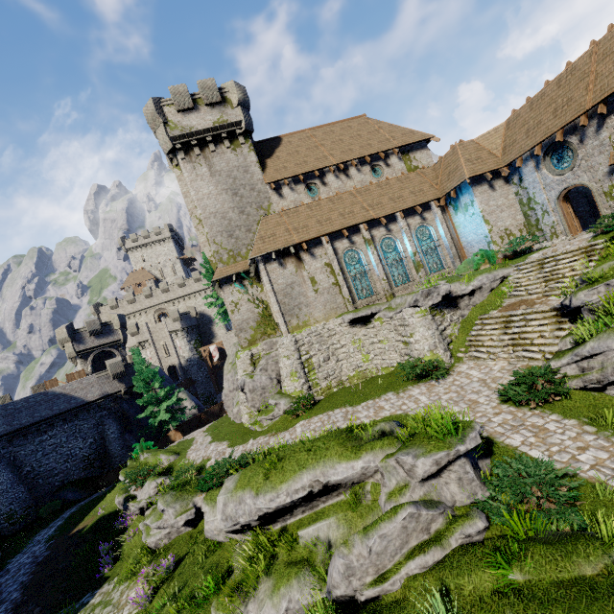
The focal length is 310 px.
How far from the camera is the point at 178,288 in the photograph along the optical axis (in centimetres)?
5688

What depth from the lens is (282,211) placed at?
75.9ft

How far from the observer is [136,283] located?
65188 mm

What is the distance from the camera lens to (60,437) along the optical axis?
30.2 m

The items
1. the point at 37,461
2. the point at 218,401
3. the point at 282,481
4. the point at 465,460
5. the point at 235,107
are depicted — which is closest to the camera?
the point at 465,460

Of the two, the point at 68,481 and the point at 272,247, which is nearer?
the point at 272,247

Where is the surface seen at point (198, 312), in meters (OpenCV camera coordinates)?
(-20.36, 0.99, 57.41)

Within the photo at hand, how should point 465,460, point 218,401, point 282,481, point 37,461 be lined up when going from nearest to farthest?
point 465,460
point 282,481
point 37,461
point 218,401

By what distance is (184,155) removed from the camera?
23.7m

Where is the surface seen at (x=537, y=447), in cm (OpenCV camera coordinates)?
(639, 389, 851)

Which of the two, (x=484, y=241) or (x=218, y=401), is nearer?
(x=484, y=241)

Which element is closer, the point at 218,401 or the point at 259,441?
the point at 259,441

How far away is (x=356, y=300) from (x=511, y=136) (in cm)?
1505

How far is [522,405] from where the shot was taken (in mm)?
10625

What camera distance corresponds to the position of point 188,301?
2256 inches

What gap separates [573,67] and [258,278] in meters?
22.6

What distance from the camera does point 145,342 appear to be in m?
51.4

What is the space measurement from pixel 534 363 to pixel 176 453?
2251 centimetres

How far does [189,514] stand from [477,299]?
1862 cm

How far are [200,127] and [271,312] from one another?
15.2 meters

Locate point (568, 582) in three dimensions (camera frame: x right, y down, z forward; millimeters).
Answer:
(4025, 4247, 4727)

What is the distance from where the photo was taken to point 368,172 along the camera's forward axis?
26.1 m

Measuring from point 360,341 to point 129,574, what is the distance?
1617cm
